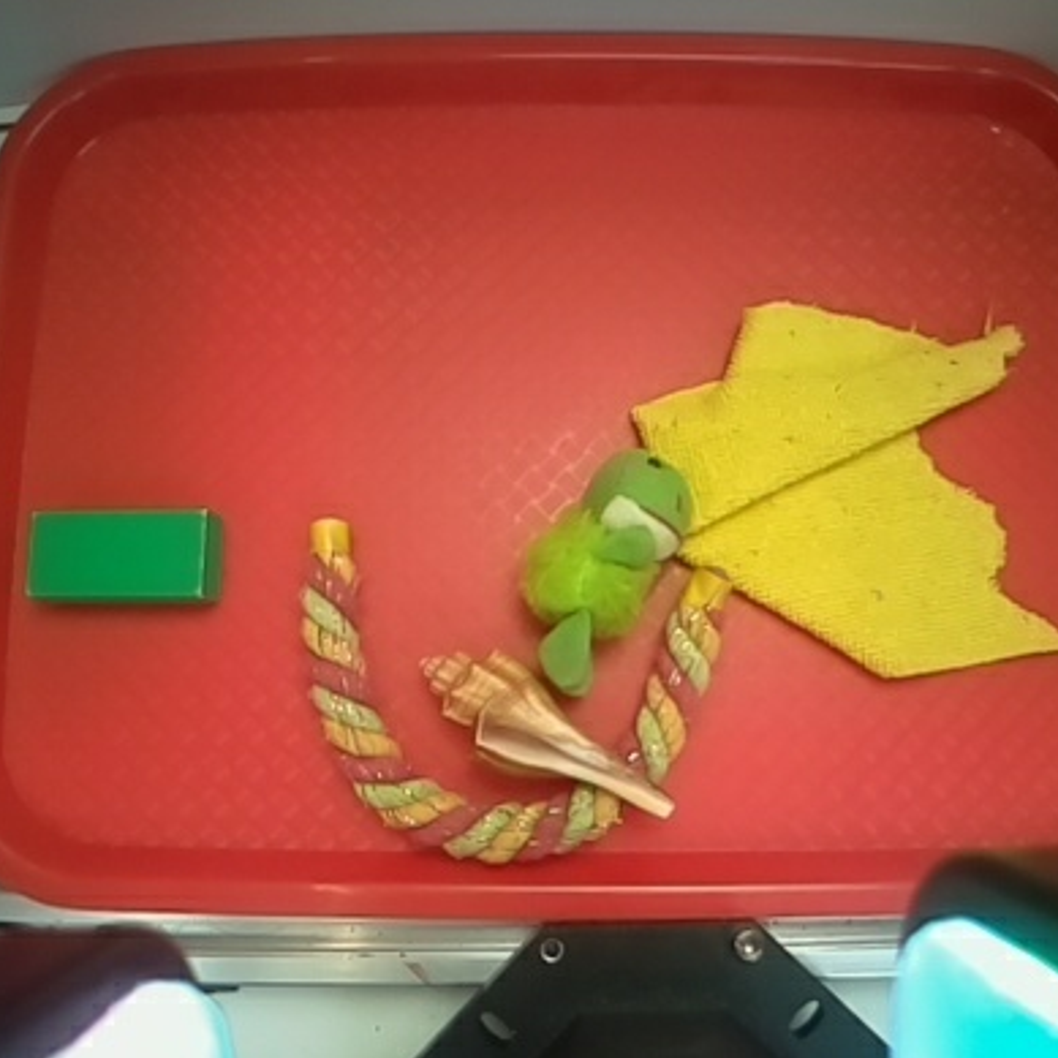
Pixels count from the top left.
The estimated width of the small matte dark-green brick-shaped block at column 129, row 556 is 31 millimetres.
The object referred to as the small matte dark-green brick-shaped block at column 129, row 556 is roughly 64 millimetres long.
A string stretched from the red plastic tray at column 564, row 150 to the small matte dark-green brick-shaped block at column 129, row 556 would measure 204 millimetres.
